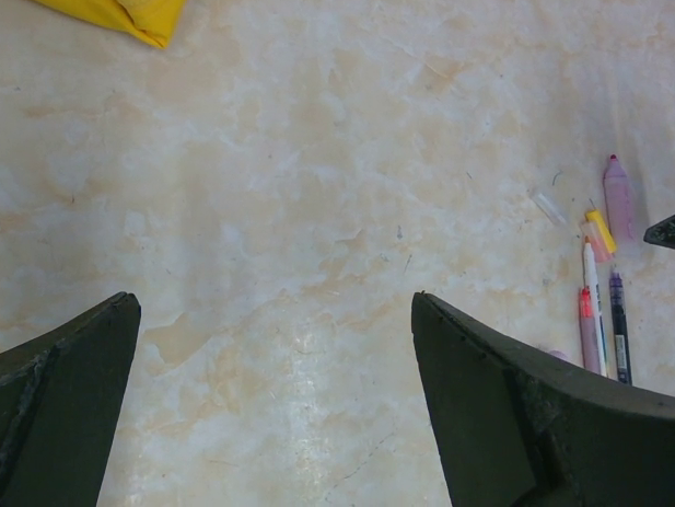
Input: If this photo were mirrored horizontally, on which side of the white pen located at 589,252 would the gripper appear, right or left?
Output: right
Input: In a list sorted by decreasing x-coordinate, would an object exactly at the image centre come after or before the white pen located at 589,252?
Output: after
